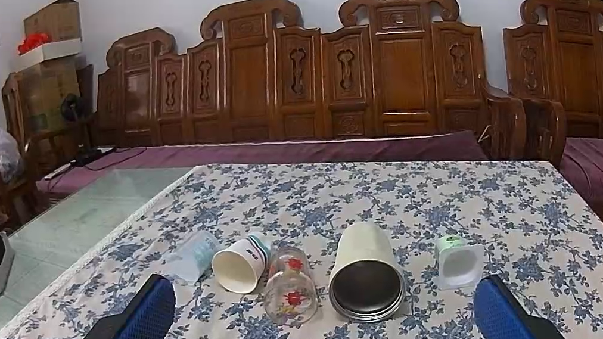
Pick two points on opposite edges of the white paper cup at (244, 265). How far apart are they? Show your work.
Physical span: about 6.6 cm
Edge pixels: (232, 245), (256, 285)
Span in the image = sqrt((256 - 232)^2 + (285 - 245)^2) = 47 px
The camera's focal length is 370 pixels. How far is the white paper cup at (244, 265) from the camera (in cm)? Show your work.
Depth = focal length * physical span / span in the image = 370 * 6.6 / 47 = 52.0 cm
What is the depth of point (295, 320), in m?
0.439
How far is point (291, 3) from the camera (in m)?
1.534
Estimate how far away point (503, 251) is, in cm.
52.1
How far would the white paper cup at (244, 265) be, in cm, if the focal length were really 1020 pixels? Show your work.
Depth = focal length * physical span / span in the image = 1020 * 6.6 / 47 = 143.2 cm
